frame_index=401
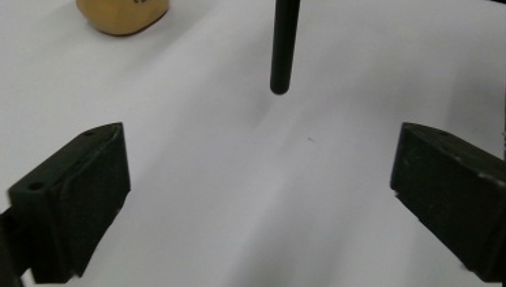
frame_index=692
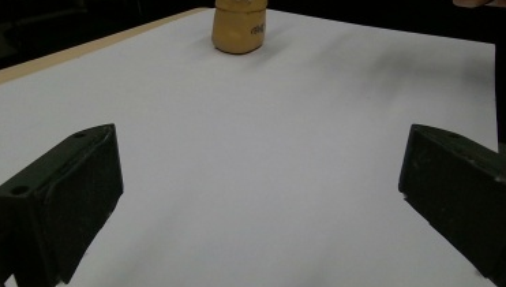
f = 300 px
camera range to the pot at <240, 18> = 40 centimeters
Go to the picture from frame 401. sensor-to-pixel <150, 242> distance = 16 centimeters
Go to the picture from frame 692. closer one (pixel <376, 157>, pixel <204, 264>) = pixel <204, 264>
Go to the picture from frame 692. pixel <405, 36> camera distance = 53 centimeters
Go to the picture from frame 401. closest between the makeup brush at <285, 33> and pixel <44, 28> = the makeup brush at <285, 33>
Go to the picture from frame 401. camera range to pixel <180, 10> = 30 centimeters
